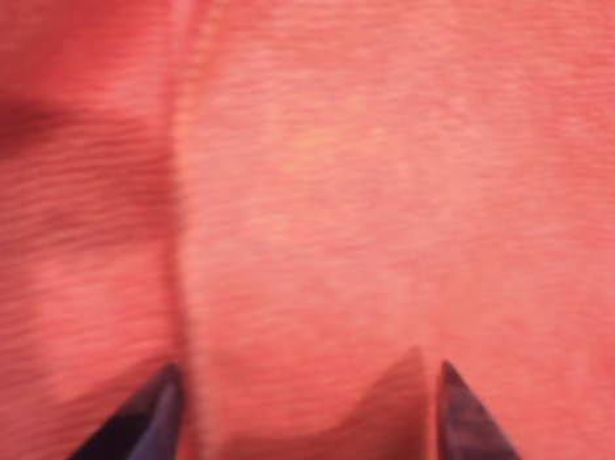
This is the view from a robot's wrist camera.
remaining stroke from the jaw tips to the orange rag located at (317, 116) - 3.8 centimeters
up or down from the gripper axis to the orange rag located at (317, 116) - up
